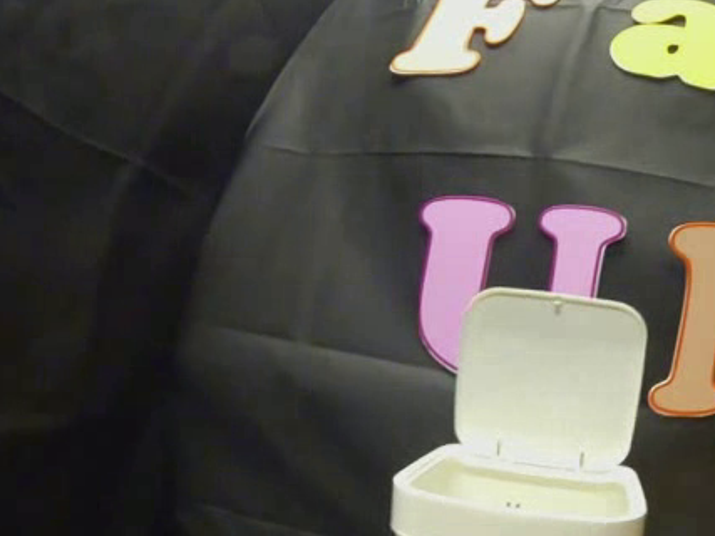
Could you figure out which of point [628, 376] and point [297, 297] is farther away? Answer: Point [297, 297], by depth.
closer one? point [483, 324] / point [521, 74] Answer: Point [483, 324] is the nearer one.
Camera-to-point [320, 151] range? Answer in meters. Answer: I'd estimate 0.928 metres.
